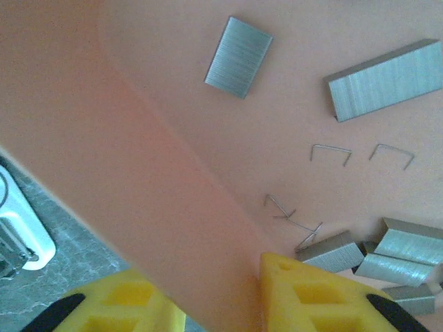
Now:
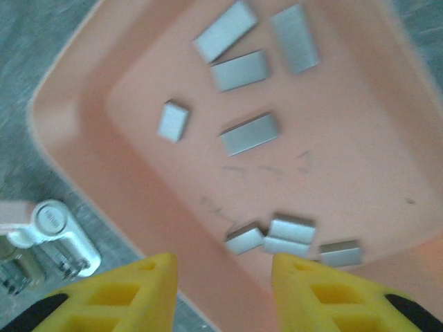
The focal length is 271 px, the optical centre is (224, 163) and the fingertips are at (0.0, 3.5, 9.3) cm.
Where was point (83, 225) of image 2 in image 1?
[33, 203]
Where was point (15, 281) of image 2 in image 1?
out of view
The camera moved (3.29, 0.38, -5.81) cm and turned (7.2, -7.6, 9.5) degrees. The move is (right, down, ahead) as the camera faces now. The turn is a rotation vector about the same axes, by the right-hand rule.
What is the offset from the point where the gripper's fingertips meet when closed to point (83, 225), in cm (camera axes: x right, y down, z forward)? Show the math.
Same point in image 1: (33, 203)
Lens distortion: small
Without the rotation = (33, 203) rotated by (-7.2, 7.6, -9.5) degrees = (89, 261)
Shift in y = 261 - 225 = 36 px
Pixels from centre = 261 - 163 = 98 px
Depth = (focal length * move down - pixels from centre * move ahead) / shift = (271 * 0.38 - 98 * (-5.81)) / 36 = (102.98 - (-569.38)) / 36 = 672.36 / 36 = 18.7 cm
Right of the camera = (x - centre x) * depth / focal length = (83 - 224) * 18.7 / 271 = -9.7 cm
Down from the camera = (y - centre y) * depth / focal length = (225 - 163) * 18.7 / 271 = 4.3 cm
Offset = (right, down, depth) - fingertips = (-9.7, 4.3, 18.7) - (0.0, 3.5, 9.3) = (-9.7, 0.8, 9.4) cm
Between the fingers? no
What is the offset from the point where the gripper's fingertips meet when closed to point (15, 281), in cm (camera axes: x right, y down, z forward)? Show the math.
Same point in image 1: out of view, so can't triangulate
Estimated depth: about 21.1 cm
Right of the camera = (x - centre x) * depth / focal length = (15 - 224) * 21.1 / 271 = -16.3 cm
Down from the camera = (y - centre y) * depth / focal length = (281 - 163) * 21.1 / 271 = 9.2 cm
Offset = (right, down, depth) - fingertips = (-16.3, 9.2, 21.1) - (0.0, 3.5, 9.3) = (-16.3, 5.7, 11.8) cm
Between the fingers? no
